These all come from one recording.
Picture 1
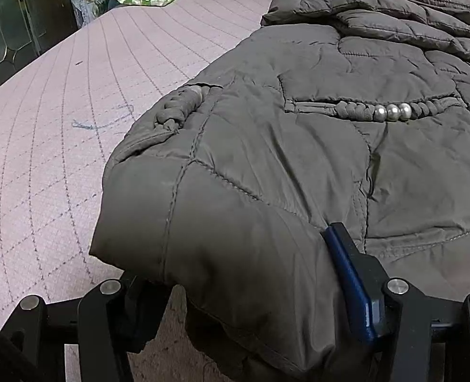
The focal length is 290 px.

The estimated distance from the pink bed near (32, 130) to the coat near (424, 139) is 0.338m.
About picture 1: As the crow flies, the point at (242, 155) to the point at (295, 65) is 0.119m.
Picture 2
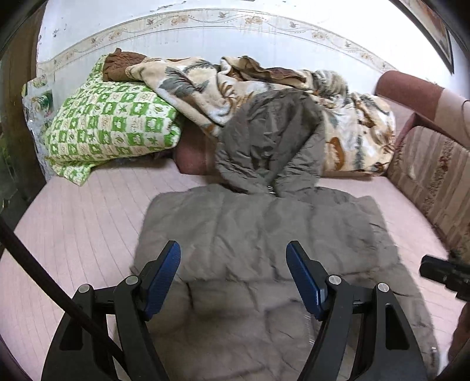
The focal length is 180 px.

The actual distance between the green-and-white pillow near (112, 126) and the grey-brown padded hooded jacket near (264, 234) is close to 0.421m.
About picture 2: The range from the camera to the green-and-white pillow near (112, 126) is 0.344m.
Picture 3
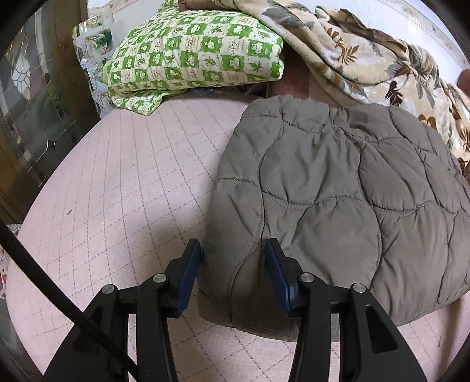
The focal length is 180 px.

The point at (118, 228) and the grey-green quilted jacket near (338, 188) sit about 0.253m from each other.
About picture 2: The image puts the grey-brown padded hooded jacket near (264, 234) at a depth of 0.250m.
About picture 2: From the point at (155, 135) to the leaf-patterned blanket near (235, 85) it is 0.279m.
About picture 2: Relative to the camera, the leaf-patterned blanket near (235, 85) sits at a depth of 0.464m.
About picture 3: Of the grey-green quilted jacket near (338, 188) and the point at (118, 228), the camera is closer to the grey-green quilted jacket near (338, 188).
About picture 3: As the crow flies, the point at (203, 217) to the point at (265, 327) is 0.148m.
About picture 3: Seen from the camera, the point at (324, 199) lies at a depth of 0.123m.
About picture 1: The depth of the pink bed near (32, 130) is 0.248m.
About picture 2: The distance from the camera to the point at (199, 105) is 0.395m.
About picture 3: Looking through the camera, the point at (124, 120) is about 0.386m away.
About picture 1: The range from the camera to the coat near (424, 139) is 0.140m.
